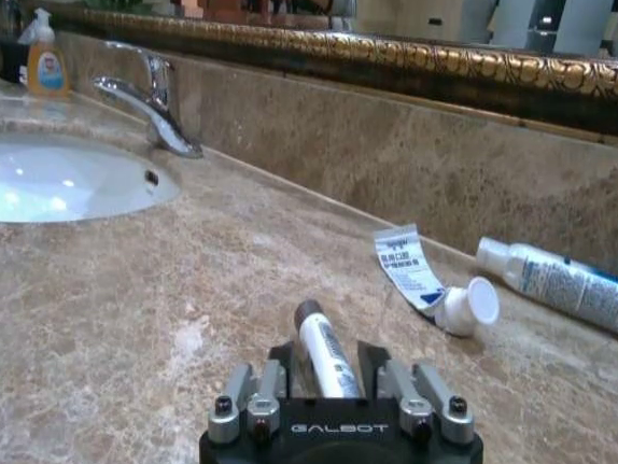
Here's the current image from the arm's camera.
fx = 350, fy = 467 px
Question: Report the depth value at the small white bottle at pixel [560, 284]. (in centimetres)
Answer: 33.3

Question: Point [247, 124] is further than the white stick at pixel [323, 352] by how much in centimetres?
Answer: 42.9

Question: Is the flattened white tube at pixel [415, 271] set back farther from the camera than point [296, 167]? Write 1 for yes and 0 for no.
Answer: 0

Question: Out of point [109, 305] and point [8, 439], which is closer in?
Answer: point [8, 439]

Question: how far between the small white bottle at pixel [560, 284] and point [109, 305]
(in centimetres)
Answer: 39.3

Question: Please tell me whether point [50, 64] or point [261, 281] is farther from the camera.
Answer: point [50, 64]

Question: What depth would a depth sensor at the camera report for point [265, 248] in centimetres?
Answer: 36.3

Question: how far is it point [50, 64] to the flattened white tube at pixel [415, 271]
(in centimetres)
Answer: 105.7

